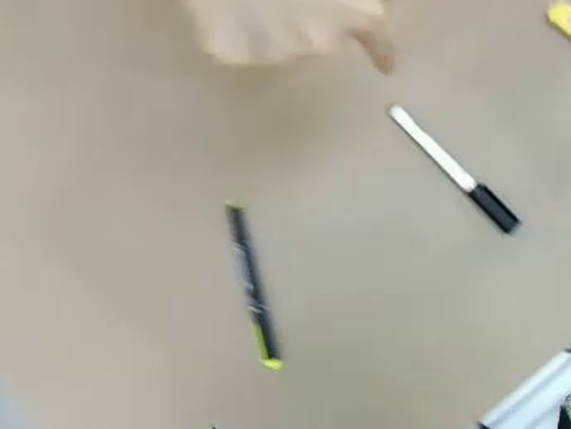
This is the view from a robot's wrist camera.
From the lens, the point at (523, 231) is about 0.452 meters away.
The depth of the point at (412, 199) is 0.462 meters.
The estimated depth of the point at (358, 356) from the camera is 0.459 meters.
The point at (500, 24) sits 0.464 meters from the camera.
